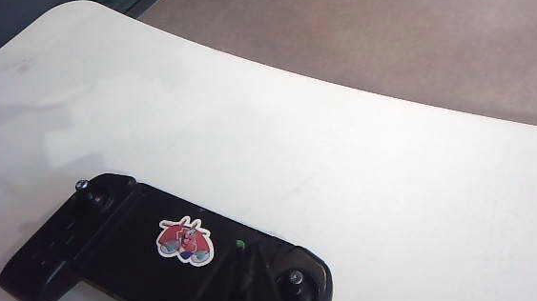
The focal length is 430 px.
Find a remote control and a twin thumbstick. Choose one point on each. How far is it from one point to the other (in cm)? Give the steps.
Remote control: at (157, 255), depth ~ 30.9 cm
Twin thumbstick: at (297, 281), depth ~ 27.5 cm
Gap across the image ~ 9.8 cm
Depth gap = 30.9 - 27.5 = 3.4 cm
Distance = sqrt(gap across the image**2 + depth gap**2) = sqrt(9.8**2 + 3.4**2) = 10.4 cm
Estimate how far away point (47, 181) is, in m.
0.397
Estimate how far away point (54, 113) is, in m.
0.453
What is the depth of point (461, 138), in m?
0.382
